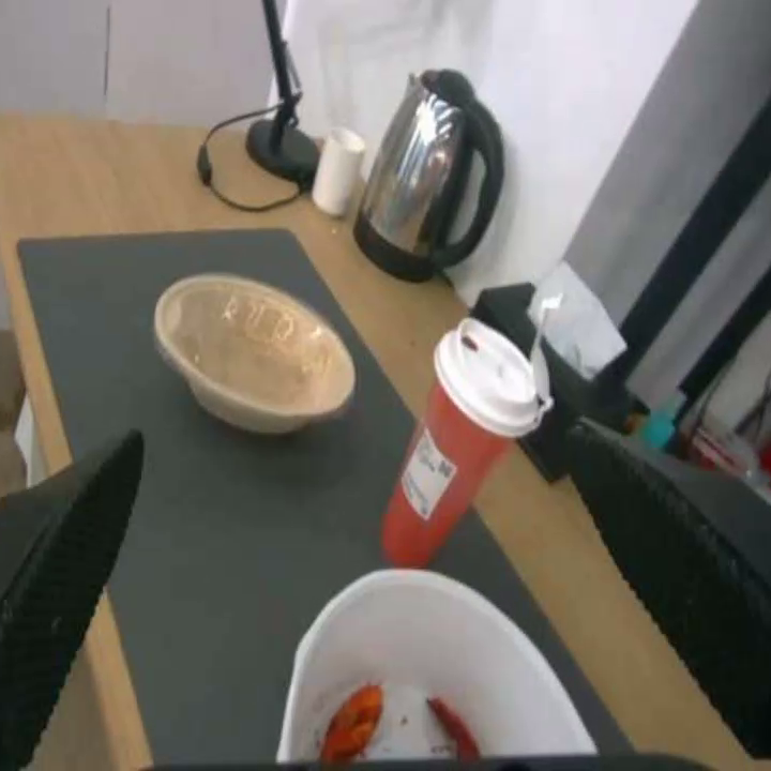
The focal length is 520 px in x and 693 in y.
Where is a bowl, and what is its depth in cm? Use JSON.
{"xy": [260, 360], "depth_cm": 59.7}
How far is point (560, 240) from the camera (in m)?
0.754
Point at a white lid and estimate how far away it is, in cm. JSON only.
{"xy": [485, 373], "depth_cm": 41.1}
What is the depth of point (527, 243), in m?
0.801
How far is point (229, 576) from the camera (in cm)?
45.8
